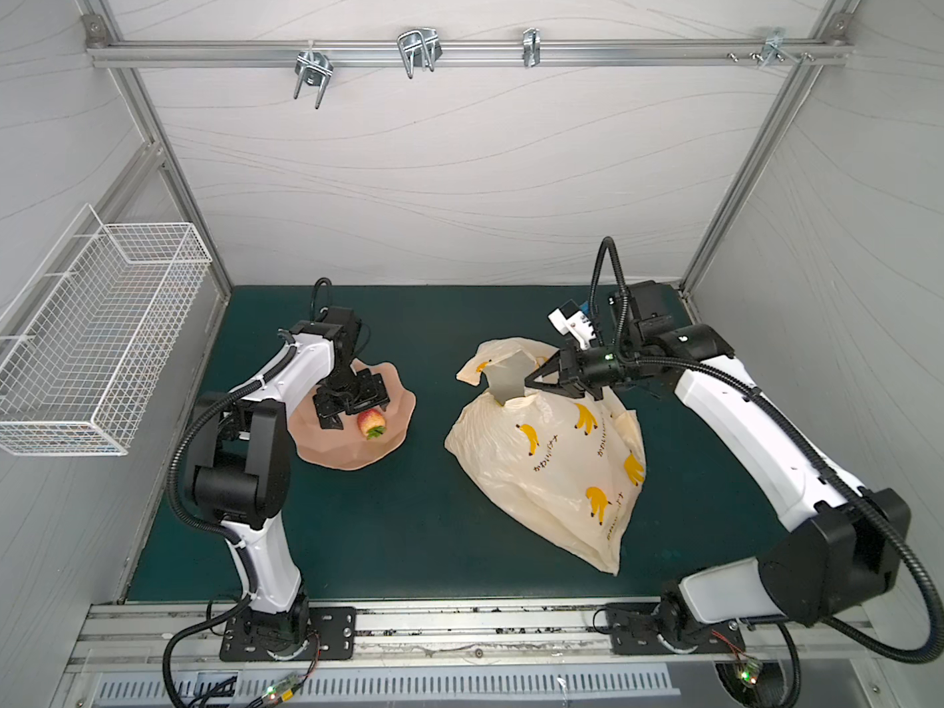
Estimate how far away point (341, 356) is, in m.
0.726
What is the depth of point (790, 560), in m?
0.450
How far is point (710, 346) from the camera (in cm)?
56.2
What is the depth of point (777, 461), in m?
0.463
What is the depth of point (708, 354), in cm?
55.2
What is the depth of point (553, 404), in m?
0.764
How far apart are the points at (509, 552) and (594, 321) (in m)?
0.408
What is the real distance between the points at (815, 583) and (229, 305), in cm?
120.4
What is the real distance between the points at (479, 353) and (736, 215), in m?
0.688
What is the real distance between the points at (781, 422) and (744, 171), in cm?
74.5
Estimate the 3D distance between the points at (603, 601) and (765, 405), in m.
0.474
